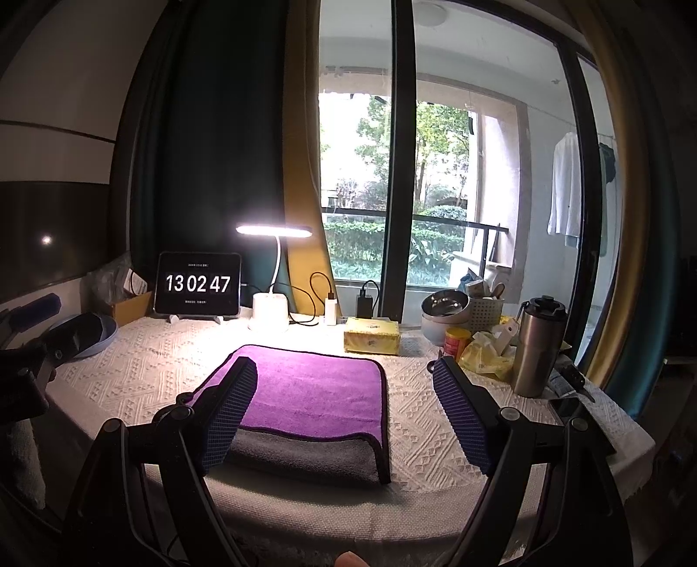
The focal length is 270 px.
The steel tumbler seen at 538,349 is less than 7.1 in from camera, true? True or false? false
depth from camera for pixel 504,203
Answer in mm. around 2178 mm
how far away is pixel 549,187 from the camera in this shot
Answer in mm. around 1819 mm
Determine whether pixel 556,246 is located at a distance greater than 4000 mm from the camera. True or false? false
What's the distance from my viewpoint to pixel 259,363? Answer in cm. around 47.5 cm
